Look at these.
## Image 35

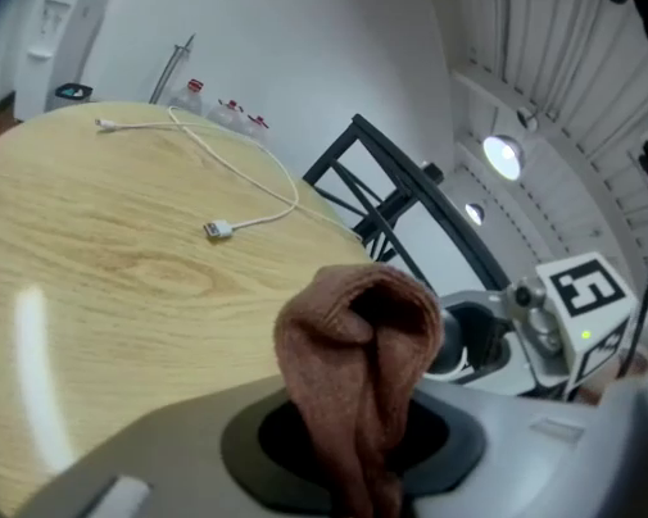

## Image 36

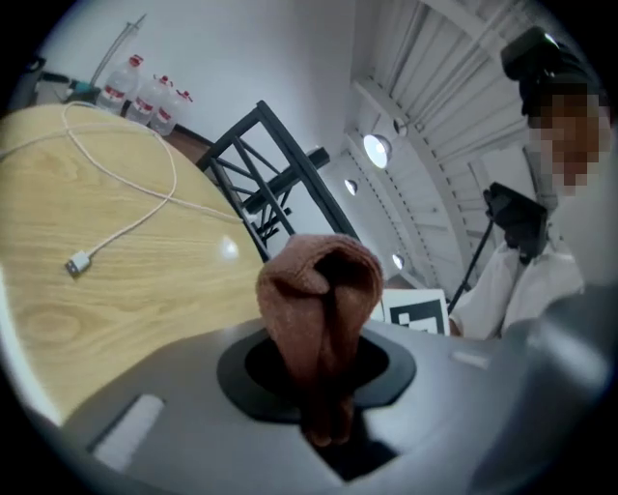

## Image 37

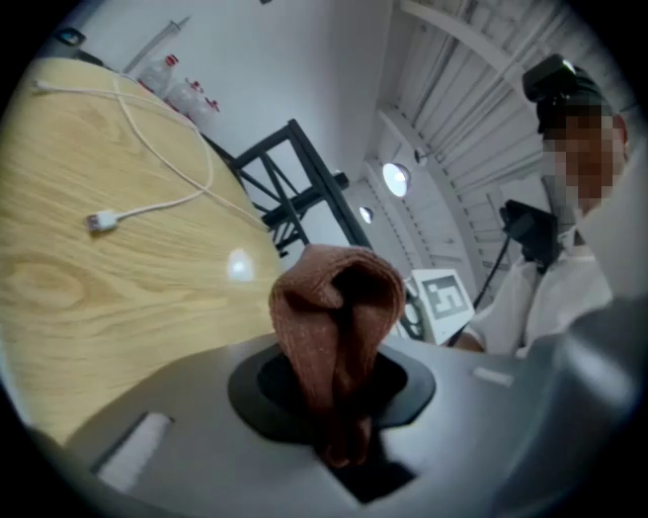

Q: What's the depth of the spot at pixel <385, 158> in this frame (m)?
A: 2.95 m.
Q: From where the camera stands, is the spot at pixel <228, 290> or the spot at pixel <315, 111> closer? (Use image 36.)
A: The spot at pixel <228, 290>.
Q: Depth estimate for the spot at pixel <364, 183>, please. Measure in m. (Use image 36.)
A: 3.83 m.
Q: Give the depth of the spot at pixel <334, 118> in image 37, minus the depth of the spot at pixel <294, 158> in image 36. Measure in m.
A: 1.23 m.
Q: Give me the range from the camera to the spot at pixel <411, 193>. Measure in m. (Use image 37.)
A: 2.83 m.
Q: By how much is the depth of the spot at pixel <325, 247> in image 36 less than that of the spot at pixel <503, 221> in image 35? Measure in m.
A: 2.82 m.
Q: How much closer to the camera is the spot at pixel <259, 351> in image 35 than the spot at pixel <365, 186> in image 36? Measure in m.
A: 3.71 m.
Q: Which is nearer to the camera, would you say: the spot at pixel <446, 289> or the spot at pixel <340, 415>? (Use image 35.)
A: The spot at pixel <340, 415>.
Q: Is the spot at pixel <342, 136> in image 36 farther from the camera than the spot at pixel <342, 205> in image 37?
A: Yes.
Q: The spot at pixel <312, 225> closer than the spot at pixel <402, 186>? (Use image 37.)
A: No.
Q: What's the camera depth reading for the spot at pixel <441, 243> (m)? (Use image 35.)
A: 3.16 m.
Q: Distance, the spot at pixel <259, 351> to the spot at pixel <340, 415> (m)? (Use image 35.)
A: 0.09 m.
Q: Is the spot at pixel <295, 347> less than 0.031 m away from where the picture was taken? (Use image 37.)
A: No.
